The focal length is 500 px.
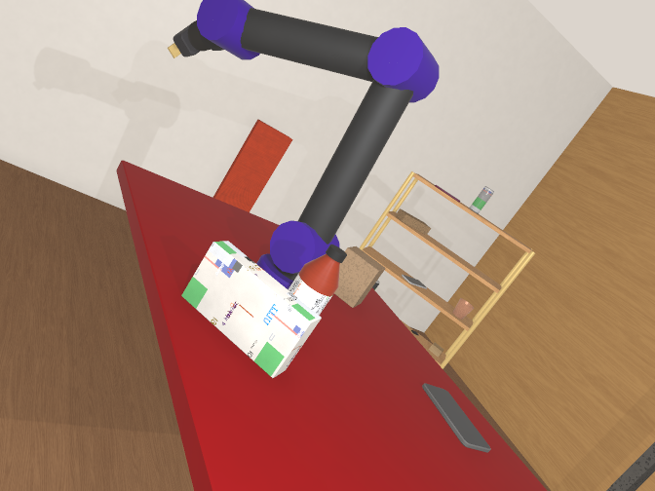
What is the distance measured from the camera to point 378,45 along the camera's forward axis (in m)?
0.808

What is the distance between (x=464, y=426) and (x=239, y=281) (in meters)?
0.470

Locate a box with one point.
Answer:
(357, 276)

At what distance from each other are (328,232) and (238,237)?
24.6 cm

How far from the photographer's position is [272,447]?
1.750ft

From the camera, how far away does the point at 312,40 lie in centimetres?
84.2

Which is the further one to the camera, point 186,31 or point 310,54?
point 186,31

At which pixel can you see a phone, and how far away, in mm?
[456,418], 858 mm

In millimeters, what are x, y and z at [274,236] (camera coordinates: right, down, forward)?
(-95, -16, 886)

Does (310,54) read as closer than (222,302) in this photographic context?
No

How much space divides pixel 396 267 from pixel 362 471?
7.036 feet

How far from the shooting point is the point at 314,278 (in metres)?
0.732

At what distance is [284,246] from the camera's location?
2.874 ft

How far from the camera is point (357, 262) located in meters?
1.054

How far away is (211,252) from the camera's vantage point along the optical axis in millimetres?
674

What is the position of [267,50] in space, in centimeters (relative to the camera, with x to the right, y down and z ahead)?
(-10.6, -34.6, 88.4)

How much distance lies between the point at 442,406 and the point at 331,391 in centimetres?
25.5

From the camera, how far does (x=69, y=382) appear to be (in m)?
1.700

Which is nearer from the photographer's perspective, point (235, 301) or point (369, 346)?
point (235, 301)
